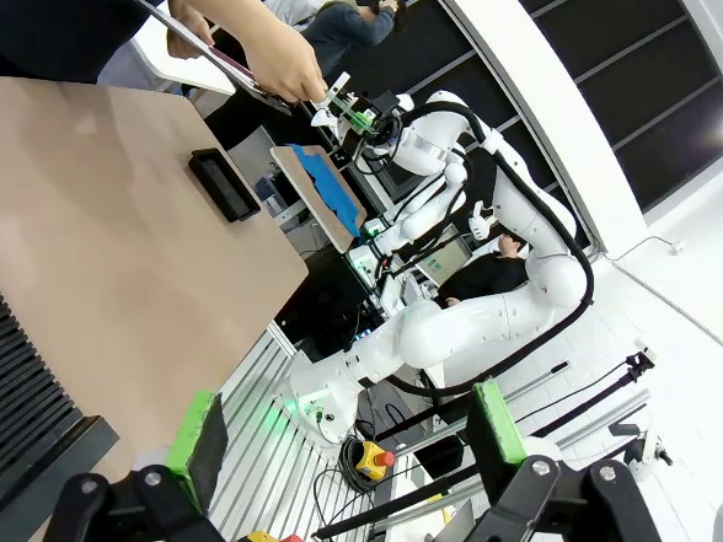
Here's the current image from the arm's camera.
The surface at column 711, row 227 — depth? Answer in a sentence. The depth is 345.2 centimetres.
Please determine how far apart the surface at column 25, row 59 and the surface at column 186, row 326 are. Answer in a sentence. I get 54.2 centimetres.
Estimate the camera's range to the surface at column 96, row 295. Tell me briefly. Roughly 48.8 centimetres from the viewpoint.
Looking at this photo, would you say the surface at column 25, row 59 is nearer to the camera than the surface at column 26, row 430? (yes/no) No
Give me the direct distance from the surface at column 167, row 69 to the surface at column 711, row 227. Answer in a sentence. I get 466.8 centimetres.
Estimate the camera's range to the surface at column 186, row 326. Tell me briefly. Roughly 61.9 centimetres from the viewpoint.
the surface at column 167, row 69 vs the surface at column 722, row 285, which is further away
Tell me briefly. Looks like the surface at column 722, row 285.
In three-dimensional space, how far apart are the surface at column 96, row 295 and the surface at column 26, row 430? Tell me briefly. roughly 23.0 centimetres
